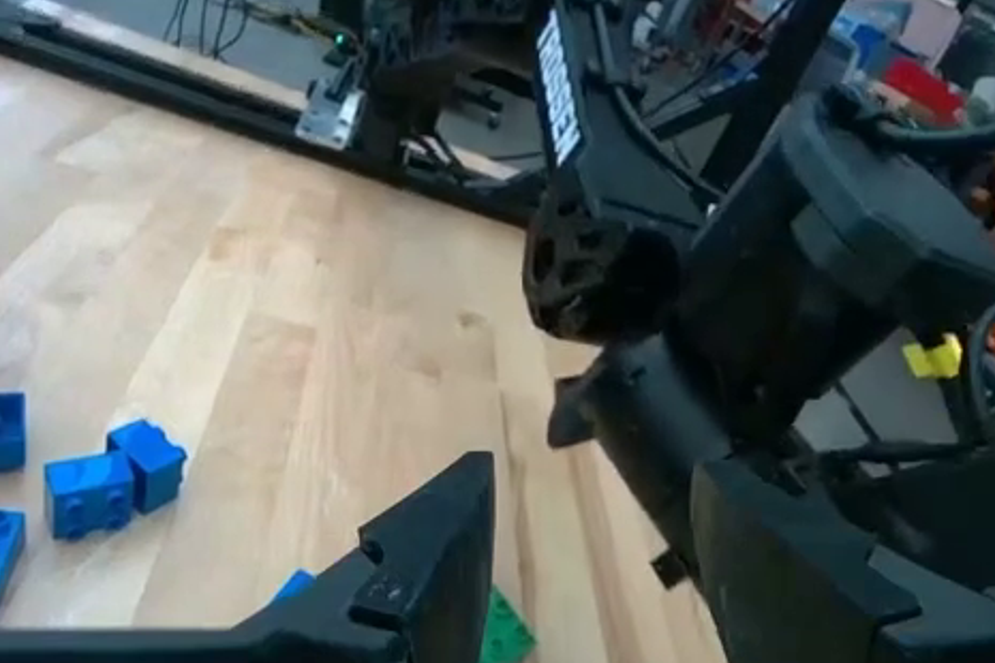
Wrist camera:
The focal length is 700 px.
### From the camera's perspective, is 'to the right of the studded blue block near [86, 507]' a wrong description of where the green block near [510, 642] is?
No

### Which way would you flick the green block near [510, 642], left or right from the camera's view, to shrink its gap to the studded blue block near [86, 507]?
Left

